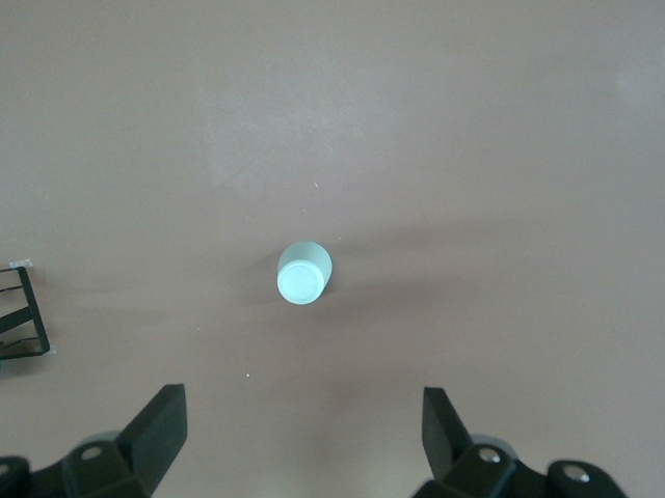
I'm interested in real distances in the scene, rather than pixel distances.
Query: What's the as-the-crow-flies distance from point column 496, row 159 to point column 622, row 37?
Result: Taking depth into account, point column 496, row 159 and point column 622, row 37 are 21.7 cm apart.
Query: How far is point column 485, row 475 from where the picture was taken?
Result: The distance between the camera and point column 485, row 475 comes out to 9.7 cm.
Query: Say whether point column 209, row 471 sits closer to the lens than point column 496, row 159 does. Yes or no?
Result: No
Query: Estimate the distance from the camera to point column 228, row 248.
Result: From where the picture was taken, point column 228, row 248 is about 56.5 cm away.
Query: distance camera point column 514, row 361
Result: The depth of point column 514, row 361 is 59.9 cm.
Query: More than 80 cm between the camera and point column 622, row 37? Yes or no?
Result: No
